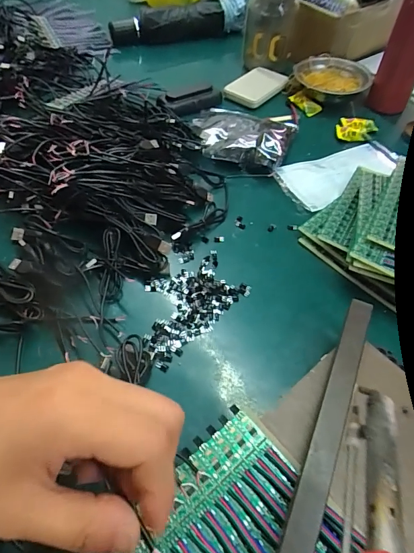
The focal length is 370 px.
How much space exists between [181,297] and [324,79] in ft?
1.573

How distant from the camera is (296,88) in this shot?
639mm

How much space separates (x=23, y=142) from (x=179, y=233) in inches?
7.77

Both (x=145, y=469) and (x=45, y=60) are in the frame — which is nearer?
(x=145, y=469)

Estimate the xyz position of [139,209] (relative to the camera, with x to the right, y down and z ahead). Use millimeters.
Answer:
(-75, -74, 415)

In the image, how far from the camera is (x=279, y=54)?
652 mm

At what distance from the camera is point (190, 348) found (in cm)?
35.3

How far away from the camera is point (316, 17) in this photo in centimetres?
61.5

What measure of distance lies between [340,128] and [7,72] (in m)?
0.526

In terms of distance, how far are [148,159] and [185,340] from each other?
0.223m

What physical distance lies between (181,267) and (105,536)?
0.287 meters

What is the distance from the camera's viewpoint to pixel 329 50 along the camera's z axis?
630 millimetres

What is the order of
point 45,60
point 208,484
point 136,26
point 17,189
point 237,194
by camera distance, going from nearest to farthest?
point 208,484 < point 17,189 < point 237,194 < point 45,60 < point 136,26

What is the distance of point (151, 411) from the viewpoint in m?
0.169

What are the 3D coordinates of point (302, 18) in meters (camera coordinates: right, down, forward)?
(0.159, -0.427, 0.621)

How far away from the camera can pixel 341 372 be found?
30.0 centimetres

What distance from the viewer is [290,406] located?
11.59 inches

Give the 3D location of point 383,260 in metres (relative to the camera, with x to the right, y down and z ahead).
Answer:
(0.175, -0.016, 0.372)

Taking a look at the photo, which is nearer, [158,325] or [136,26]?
[158,325]

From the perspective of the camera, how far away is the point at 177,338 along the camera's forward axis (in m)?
0.359

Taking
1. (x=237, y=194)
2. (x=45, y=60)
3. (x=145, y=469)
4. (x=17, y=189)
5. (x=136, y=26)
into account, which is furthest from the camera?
(x=136, y=26)

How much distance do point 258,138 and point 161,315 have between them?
0.291 m
